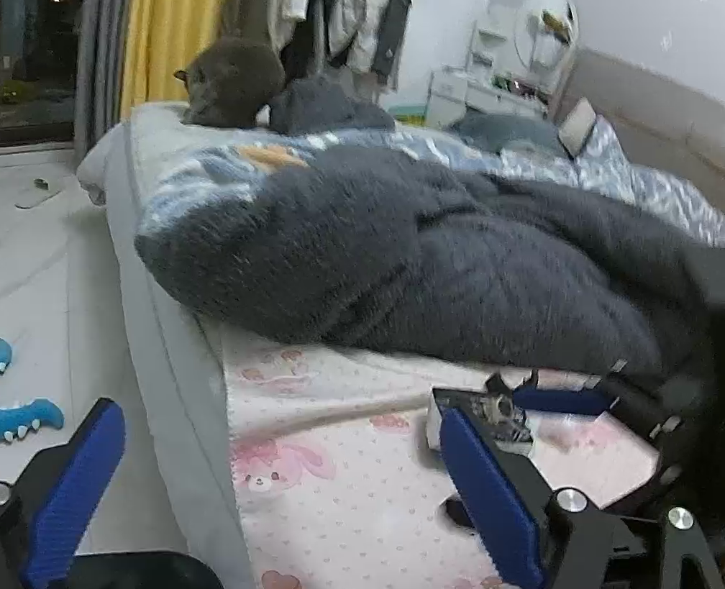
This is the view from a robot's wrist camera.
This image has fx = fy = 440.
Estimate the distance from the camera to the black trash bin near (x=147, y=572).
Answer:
~0.307 metres
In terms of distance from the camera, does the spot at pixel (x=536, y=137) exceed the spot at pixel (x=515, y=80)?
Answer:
no
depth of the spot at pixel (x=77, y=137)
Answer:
~1.491 metres
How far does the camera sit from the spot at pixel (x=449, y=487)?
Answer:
~0.270 metres
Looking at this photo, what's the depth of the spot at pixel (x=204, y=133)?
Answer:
~0.845 metres
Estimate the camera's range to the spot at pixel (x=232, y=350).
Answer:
~0.346 metres
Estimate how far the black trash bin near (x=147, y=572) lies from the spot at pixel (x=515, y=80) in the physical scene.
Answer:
~2.623 metres
